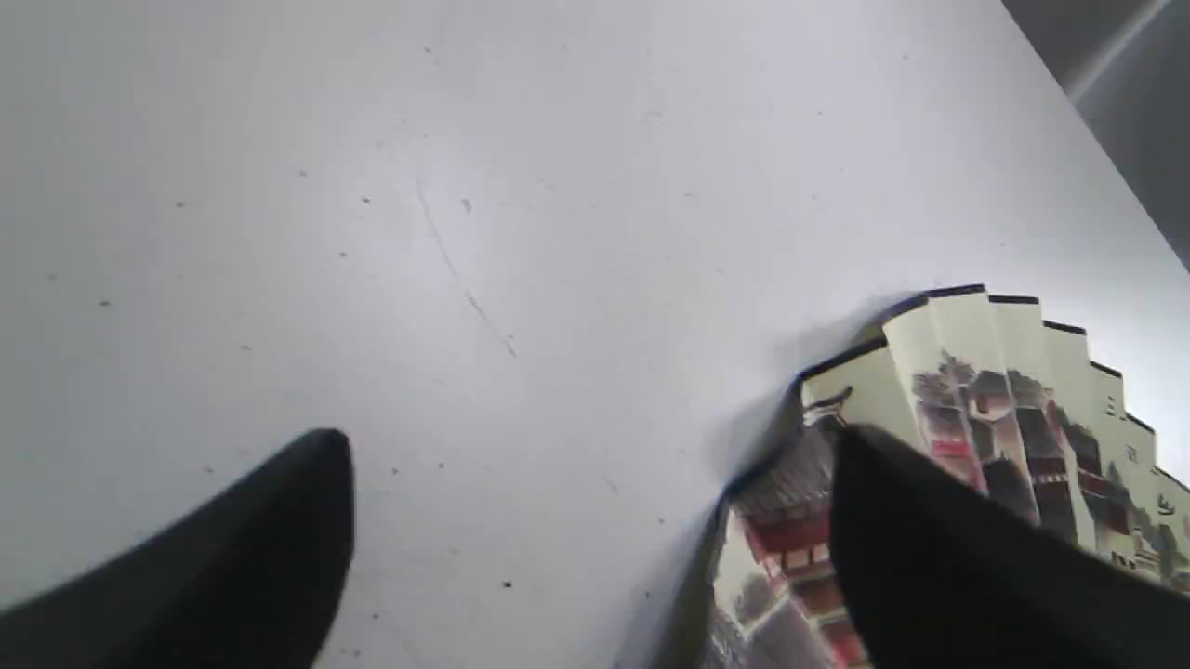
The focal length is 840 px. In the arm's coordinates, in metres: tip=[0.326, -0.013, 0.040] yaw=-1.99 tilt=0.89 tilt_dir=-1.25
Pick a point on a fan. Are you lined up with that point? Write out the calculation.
Fan: pixel (977, 371)
Spot straight below the gripper: (368, 480)
Error right in the picture ≈ 0.293 m
Error up in the picture ≈ 0.042 m
Picture right, in the arm's axes = (cos(yaw), sin(yaw)) = (cos(-1.99), sin(-1.99)) = (-0.407, -0.913)
Picture up, in the arm's axes = (-sin(yaw), cos(yaw)) = (0.913, -0.407)
Move = error right · picture right + error up · picture up = 0.293 · (-0.407, -0.913) + 0.042 · (0.913, -0.407) = (-0.081, -0.285) m
New position = tip + move = (0.326, -0.013) + (-0.081, -0.285) = (0.245, -0.298) m
Distance to move = √((-0.081)² + (-0.285)²) = 0.296 m
Lined up (within 0.02 m)? 0.296 ≥ 0.02, so no
